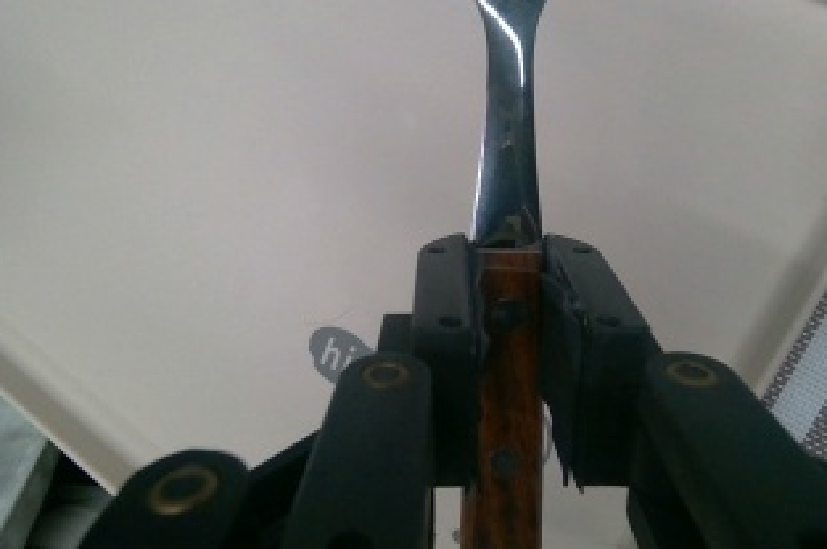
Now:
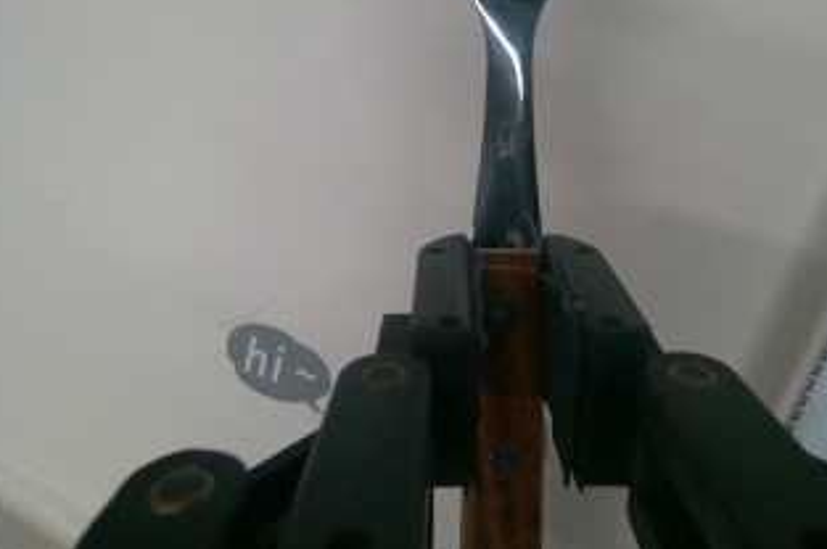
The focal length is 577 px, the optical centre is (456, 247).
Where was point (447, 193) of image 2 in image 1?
hidden
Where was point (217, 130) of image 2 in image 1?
[326, 176]
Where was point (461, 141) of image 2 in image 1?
hidden
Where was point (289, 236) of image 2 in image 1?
[370, 263]
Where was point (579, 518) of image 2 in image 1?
[569, 510]
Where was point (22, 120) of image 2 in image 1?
[175, 149]
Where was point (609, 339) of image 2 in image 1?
on the gripper
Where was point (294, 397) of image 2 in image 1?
hidden
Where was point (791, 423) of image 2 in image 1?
hidden
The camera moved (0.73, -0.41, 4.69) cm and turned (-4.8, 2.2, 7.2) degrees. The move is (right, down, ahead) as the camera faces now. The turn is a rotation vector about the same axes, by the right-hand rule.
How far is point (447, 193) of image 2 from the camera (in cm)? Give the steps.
In image 1: hidden, so can't triangulate
Estimated depth ≈ 14.8 cm
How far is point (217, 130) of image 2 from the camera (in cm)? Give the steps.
In image 1: (326, 176)
Lens distortion: small
Corrected for the turn = (326, 176) rotated by (4.8, -2.2, -7.2) degrees = (290, 144)
Parallax in x = 290 - 217 = 73 px
Pixels from centre = 290 - 456 = -166 px
Depth = (focal length · move right - pixels from centre · move ahead) / parallax = (577 · 0.73 - (-166) · 4.69) / 73 = (421.21 - (-778.54)) / 73 = 1199.75 / 73 = 16.4 cm
